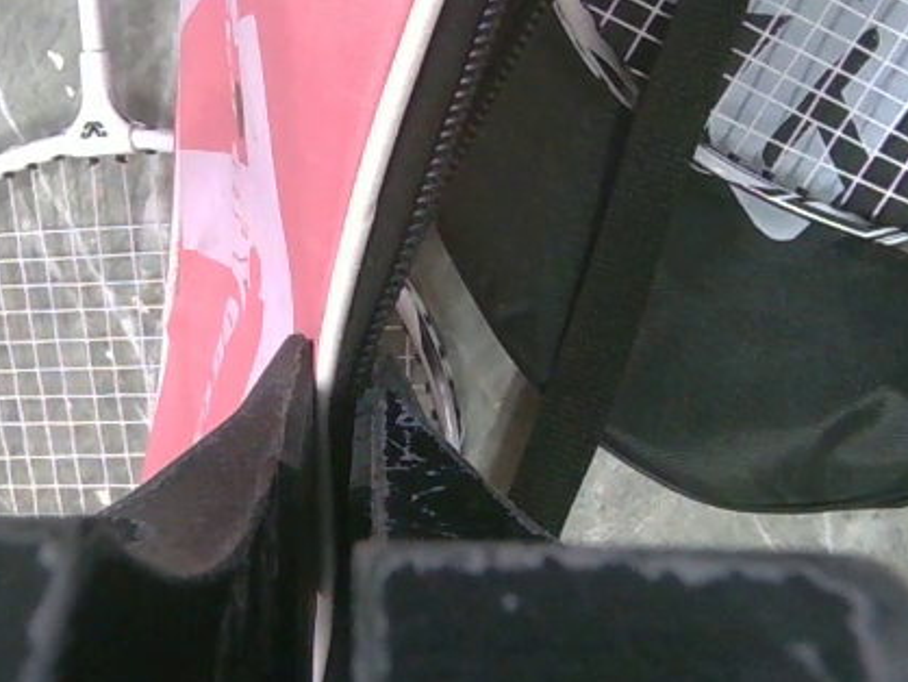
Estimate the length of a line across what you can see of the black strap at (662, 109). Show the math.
True size ≈ 1.9 cm
Endpoints: (639, 101), (705, 125)
Size in pixels = √((705 - 639)² + (125 - 101)²) = 70 px
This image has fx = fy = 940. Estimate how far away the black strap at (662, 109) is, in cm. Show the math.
Distance from the camera = focal length · true size / size in pixels = 940 · 1.9 / 70 = 25.5 cm
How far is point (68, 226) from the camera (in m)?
0.30
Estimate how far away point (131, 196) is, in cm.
29.8
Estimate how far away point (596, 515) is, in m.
0.29
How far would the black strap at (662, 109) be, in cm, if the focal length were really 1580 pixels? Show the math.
Distance from the camera = focal length · true size / size in pixels = 1580 · 1.9 / 70 = 42.9 cm
